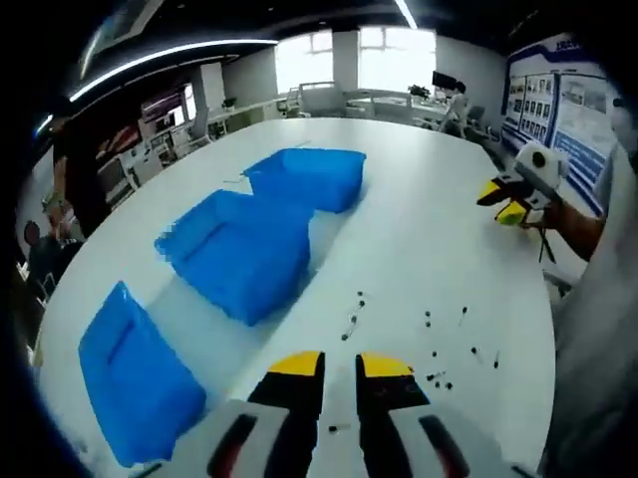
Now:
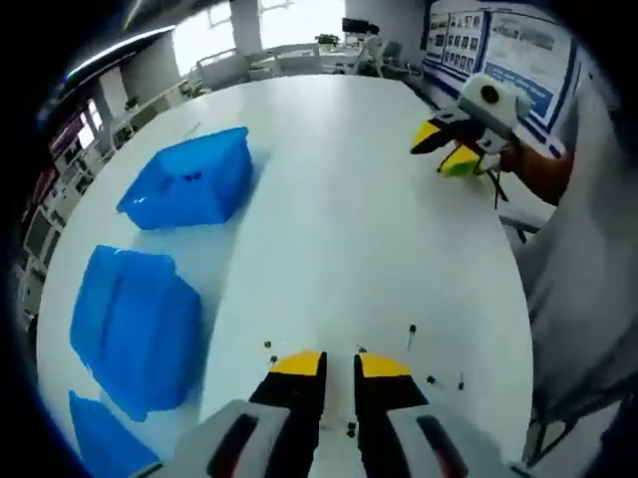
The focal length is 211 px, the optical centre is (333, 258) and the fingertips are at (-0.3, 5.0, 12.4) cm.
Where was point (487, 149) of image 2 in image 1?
[534, 206]
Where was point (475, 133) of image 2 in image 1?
[525, 192]
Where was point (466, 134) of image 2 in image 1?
[518, 193]
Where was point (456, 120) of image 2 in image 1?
[512, 181]
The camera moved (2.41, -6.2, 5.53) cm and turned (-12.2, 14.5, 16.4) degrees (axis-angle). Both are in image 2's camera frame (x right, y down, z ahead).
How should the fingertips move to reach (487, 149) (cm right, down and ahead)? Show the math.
Same point in image 1: (534, 206)
Lens distortion: too large to triangulate
Depth by eye ≈ 15.0 cm
Right of the camera ≈ 15.8 cm
Down from the camera ≈ -11.2 cm
Offset = (right, down, depth) - fingertips = (15.8, -11.2, 15.0) - (-0.3, 5.0, 12.4) = (16.1, -16.2, 2.6) cm
Between the fingers? no
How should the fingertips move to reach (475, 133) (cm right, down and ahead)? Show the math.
Same point in image 1: (525, 192)
Lens distortion: too large to triangulate
Depth by eye ≈ 16.9 cm
Right of the camera ≈ 16.3 cm
Down from the camera ≈ -14.4 cm
Offset = (right, down, depth) - fingertips = (16.3, -14.4, 16.9) - (-0.3, 5.0, 12.4) = (16.6, -19.4, 4.5) cm
Between the fingers? no
